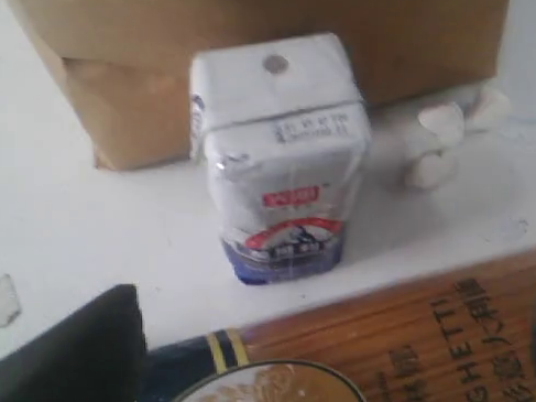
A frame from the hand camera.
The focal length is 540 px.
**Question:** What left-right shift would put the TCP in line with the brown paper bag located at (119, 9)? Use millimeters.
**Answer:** left: 64 mm

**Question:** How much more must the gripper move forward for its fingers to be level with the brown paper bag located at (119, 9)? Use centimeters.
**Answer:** 6.5 cm

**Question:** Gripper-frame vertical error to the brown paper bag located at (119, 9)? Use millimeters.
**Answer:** up: 62 mm

